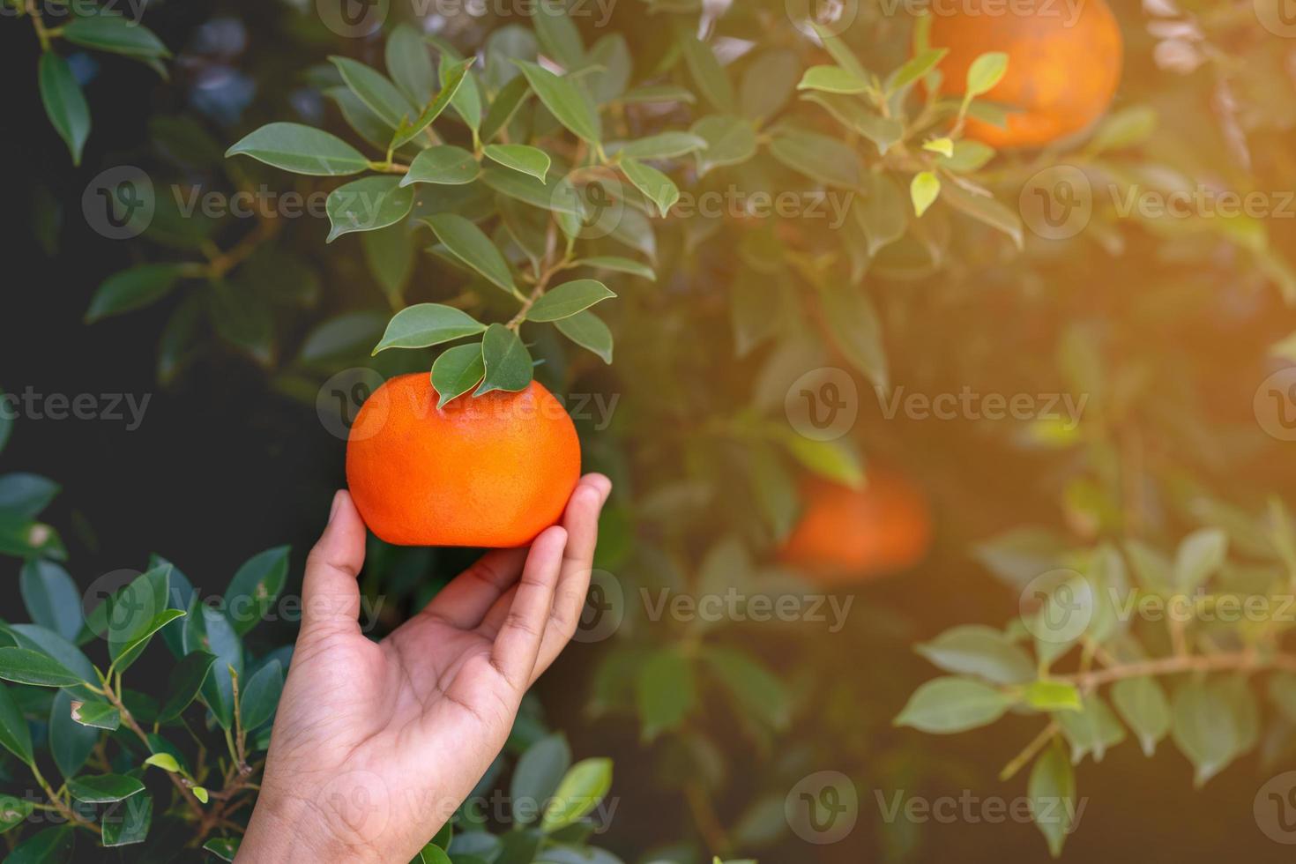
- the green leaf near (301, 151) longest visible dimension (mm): 44
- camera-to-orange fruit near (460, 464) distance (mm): 439
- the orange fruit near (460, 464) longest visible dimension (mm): 71
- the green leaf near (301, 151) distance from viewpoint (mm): 451
